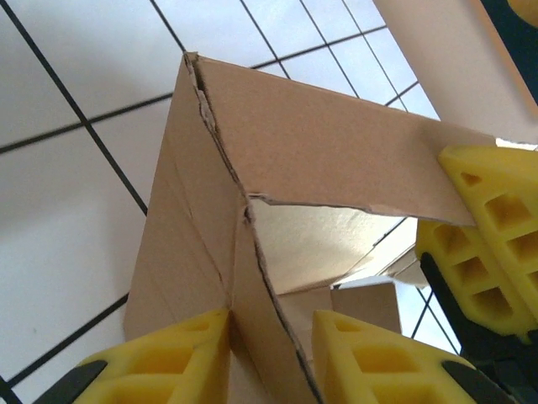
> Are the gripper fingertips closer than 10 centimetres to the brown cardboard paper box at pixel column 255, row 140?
yes
